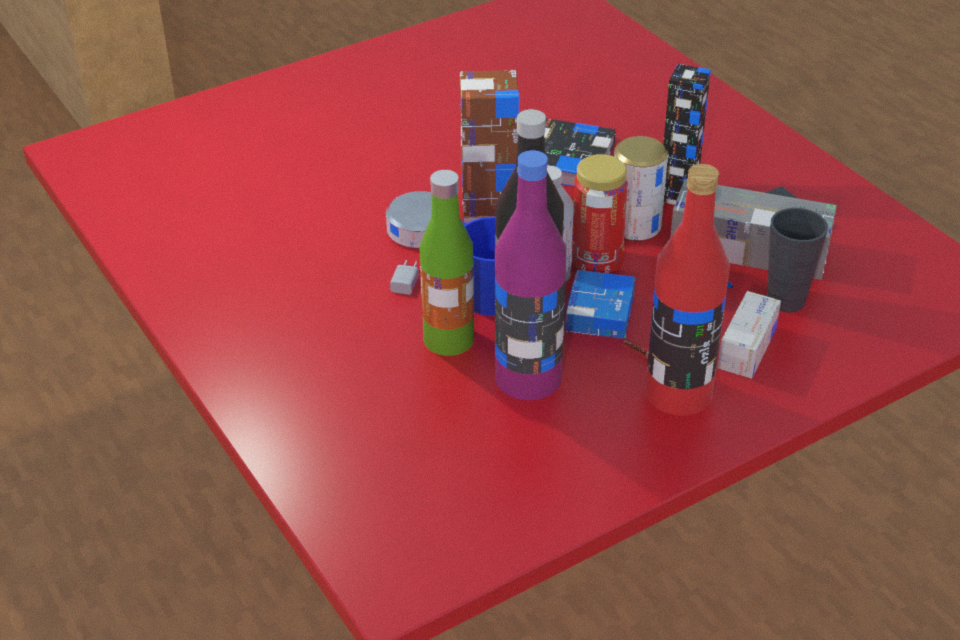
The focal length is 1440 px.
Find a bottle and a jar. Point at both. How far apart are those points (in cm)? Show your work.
Bottle: pixel (530, 290), depth ≈ 151.9 cm
Jar: pixel (599, 214), depth ≈ 172.3 cm
Difference across the image ≈ 13.1 cm
Depth difference = 172.3 − 151.9 = 20.4 cm
Distance = √(difference across the image² + depth difference²) = √(13.1² + 20.4²) = 24.2 cm
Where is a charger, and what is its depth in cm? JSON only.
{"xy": [404, 279], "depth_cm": 176.2}
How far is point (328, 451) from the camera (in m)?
1.56
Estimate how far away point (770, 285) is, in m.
1.73
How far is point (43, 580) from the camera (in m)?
2.40
